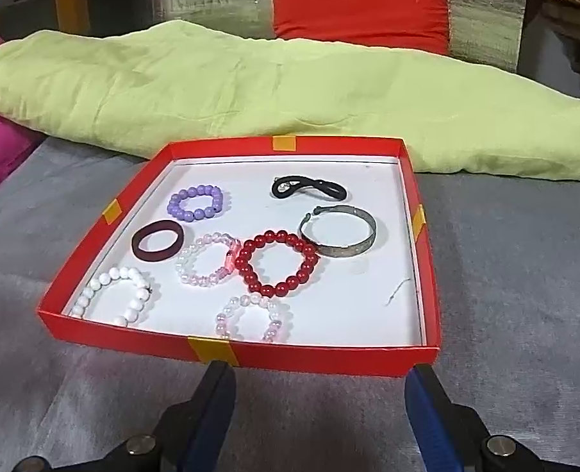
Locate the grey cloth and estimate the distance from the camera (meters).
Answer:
[567,359], 0.207 meters

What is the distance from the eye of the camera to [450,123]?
1.323 ft

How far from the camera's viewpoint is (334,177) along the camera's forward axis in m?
0.39

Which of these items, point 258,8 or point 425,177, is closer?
point 425,177

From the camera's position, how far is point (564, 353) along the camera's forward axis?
0.21 m

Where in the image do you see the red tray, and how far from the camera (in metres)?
(240, 356), 0.216 metres

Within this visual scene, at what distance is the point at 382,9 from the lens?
0.76 meters

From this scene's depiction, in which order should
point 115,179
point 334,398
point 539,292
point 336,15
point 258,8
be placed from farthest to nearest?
point 258,8 → point 336,15 → point 115,179 → point 539,292 → point 334,398

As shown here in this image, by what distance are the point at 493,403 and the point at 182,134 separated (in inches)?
15.68

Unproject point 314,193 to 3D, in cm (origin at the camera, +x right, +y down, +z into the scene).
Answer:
(2.3, -3.9, 36.5)

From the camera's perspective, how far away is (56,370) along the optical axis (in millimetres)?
226

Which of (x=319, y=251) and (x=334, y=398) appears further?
(x=319, y=251)

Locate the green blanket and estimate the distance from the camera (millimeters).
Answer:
(285, 96), 436 millimeters

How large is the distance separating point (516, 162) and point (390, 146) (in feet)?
0.49

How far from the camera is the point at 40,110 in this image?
0.43 metres

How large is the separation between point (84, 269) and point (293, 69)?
33.5cm

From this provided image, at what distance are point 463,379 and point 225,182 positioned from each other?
29.0 cm

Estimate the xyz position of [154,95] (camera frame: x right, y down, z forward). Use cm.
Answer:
(-16.1, -16.7, 42.6)

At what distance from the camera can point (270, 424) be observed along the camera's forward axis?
0.19 metres

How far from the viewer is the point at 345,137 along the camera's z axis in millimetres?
403
